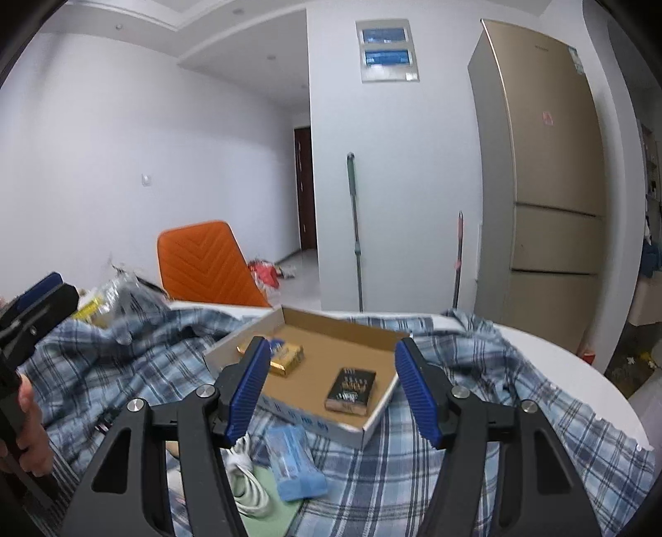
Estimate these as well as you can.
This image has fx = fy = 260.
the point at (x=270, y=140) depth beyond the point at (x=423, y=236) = 191 cm
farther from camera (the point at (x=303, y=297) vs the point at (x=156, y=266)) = the point at (x=303, y=297)
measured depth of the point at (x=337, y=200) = 140 cm
